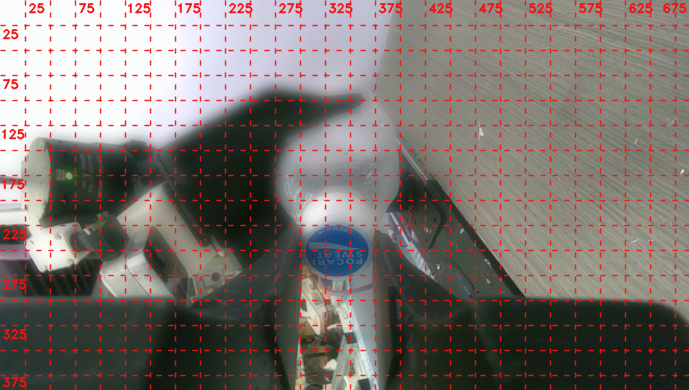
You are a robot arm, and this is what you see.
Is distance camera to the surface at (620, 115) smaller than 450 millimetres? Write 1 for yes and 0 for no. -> 1
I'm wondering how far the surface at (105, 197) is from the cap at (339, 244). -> 195 millimetres.
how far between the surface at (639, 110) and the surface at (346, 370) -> 855 millimetres.
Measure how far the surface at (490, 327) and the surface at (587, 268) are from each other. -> 314 millimetres.
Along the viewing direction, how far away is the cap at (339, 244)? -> 133 millimetres.
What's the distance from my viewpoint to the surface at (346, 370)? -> 899 millimetres.
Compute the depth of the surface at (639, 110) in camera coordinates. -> 242 millimetres.
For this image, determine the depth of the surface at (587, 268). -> 283 millimetres.
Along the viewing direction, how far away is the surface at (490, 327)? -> 31 millimetres.
